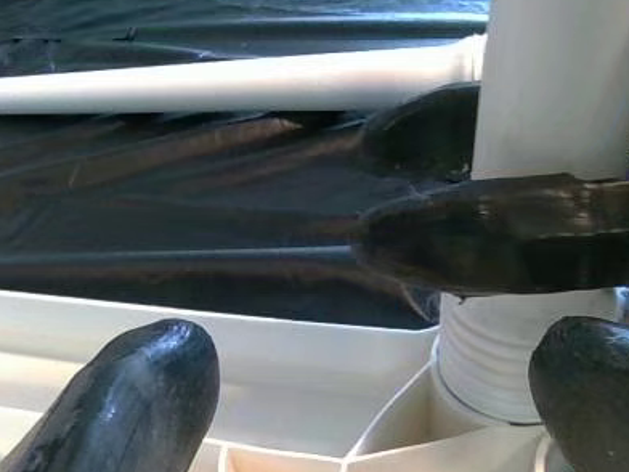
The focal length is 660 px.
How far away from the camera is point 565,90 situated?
14.6 centimetres

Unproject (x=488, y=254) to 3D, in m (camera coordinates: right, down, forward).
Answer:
(0.039, 0.004, 0.147)

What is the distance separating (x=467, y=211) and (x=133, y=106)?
37.0 cm

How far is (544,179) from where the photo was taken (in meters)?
0.15

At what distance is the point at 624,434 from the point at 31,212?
0.36m

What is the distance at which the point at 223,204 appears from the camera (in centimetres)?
35.7

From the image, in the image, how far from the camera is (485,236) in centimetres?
14.6

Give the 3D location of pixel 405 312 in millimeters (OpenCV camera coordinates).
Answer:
(39, 33, 279)

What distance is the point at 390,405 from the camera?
7.99 inches

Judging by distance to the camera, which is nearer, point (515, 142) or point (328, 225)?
point (515, 142)

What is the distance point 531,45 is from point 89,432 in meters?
0.12

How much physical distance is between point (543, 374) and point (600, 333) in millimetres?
14

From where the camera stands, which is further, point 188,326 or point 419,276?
point 419,276

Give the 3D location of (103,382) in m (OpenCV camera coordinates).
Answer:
(-0.024, 0.017, 0.074)

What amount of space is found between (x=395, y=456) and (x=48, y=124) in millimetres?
385

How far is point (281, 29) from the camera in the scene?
597 mm

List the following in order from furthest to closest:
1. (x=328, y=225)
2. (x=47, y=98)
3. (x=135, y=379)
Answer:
(x=47, y=98)
(x=328, y=225)
(x=135, y=379)

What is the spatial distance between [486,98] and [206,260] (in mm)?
185

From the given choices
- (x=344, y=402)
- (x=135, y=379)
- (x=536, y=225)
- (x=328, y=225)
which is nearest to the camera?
(x=135, y=379)

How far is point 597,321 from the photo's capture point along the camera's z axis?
0.09 m

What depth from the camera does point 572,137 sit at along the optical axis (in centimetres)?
15.0

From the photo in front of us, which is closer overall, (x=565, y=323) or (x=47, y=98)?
(x=565, y=323)

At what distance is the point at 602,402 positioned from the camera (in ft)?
0.27
